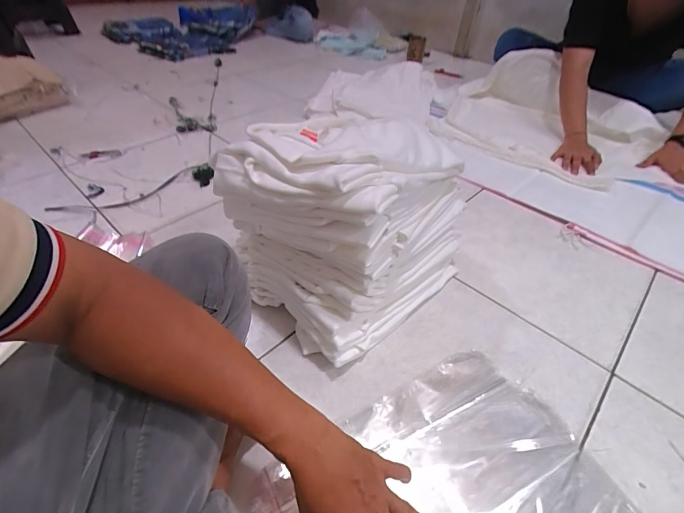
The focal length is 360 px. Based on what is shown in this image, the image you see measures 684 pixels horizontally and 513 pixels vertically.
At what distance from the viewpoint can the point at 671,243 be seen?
2.580 ft

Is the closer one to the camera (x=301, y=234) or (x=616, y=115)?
(x=301, y=234)

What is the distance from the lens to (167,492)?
0.312 meters

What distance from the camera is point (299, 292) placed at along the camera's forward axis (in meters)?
0.532

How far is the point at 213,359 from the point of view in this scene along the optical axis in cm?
30.4

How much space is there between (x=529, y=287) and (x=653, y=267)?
29.0cm

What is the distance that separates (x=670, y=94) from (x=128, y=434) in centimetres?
163.0

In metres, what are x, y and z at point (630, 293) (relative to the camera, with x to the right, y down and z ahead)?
(0.549, 0.070, 0.685)

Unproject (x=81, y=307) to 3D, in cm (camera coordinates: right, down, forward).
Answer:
(-19.1, 3.8, 26.4)

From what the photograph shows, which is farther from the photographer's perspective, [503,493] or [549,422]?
[549,422]

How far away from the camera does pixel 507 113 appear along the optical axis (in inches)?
50.19

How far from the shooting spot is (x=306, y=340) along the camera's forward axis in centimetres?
55.7

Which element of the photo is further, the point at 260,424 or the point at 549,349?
the point at 549,349

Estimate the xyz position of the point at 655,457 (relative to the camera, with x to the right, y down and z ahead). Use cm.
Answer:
(40.9, 26.3, 47.1)

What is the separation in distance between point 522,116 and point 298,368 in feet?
3.889

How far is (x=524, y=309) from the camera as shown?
644 millimetres

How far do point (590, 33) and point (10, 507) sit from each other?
162.3 centimetres

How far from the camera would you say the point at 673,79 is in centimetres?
111.8

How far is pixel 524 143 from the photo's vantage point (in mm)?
1101

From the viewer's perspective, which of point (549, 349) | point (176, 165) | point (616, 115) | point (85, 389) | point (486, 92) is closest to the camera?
point (85, 389)

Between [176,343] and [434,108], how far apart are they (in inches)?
48.74

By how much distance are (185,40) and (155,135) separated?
946 millimetres

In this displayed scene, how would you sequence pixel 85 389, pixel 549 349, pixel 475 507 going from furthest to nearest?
pixel 549 349 → pixel 475 507 → pixel 85 389
